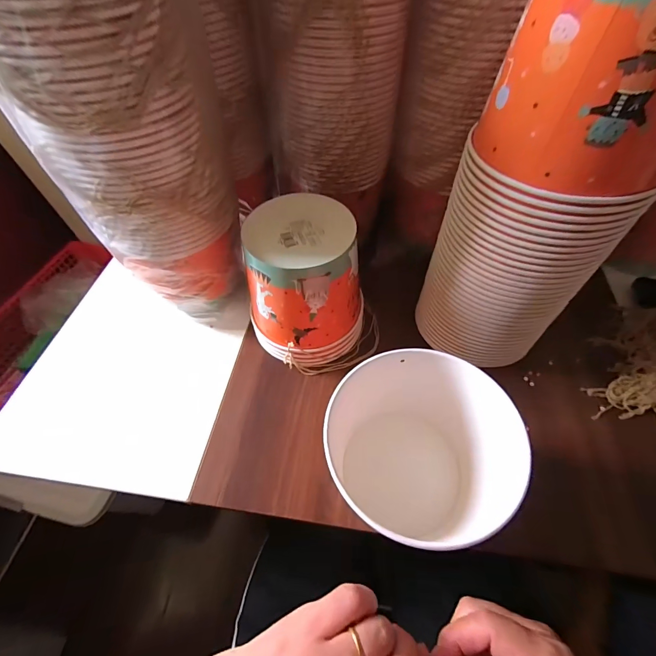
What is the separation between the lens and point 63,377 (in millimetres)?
524

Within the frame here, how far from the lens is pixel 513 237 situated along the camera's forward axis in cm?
33.9

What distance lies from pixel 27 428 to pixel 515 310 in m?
0.658

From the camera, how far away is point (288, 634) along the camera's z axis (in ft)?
0.621

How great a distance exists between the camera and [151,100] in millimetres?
297

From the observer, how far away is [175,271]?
0.432 m

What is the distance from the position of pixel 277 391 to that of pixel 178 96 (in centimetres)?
33.9

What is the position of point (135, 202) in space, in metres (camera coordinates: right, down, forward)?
(-0.198, -0.129, 0.350)

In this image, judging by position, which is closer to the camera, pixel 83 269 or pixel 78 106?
pixel 78 106

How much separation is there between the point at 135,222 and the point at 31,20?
0.168 metres

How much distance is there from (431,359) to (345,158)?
298 mm

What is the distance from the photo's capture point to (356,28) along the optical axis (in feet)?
1.159

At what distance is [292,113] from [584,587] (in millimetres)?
816

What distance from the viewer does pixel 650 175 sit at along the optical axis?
0.254 metres

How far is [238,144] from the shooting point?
0.482 meters

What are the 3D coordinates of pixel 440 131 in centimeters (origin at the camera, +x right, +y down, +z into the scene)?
(14.1, -24.7, 42.7)

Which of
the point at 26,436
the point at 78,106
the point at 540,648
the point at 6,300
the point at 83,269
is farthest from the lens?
the point at 83,269

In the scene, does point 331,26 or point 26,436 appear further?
point 26,436

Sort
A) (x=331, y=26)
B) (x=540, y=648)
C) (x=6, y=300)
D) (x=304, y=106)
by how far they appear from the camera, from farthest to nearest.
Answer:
1. (x=6, y=300)
2. (x=304, y=106)
3. (x=331, y=26)
4. (x=540, y=648)

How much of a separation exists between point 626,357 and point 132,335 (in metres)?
0.786

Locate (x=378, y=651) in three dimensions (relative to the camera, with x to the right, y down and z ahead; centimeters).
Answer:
(2.6, 16.8, 17.5)

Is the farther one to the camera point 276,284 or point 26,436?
point 26,436

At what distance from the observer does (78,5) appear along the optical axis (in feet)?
0.768
